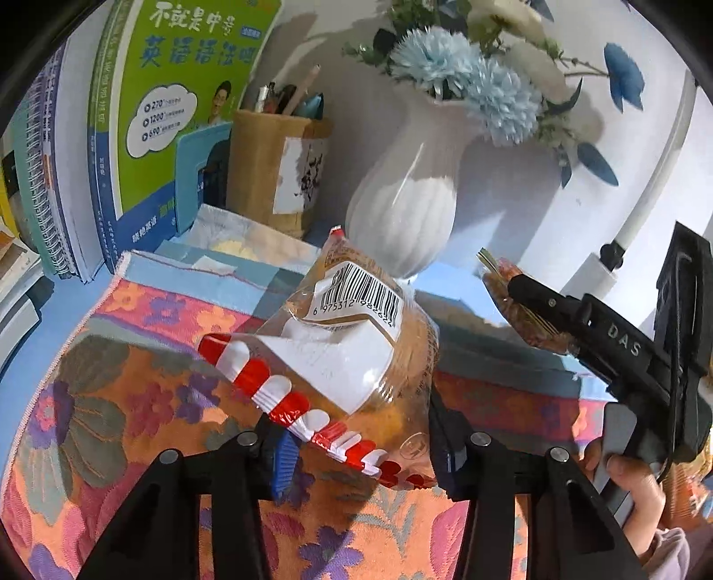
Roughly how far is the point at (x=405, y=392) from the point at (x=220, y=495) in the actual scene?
~7.0 cm.
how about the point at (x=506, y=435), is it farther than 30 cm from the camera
No.
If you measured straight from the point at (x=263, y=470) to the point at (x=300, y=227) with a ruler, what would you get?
~21.7 cm.
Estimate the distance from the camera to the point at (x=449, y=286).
~27.3 cm.
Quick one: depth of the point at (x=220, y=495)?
~5.0 cm.
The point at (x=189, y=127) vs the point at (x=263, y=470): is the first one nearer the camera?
No.
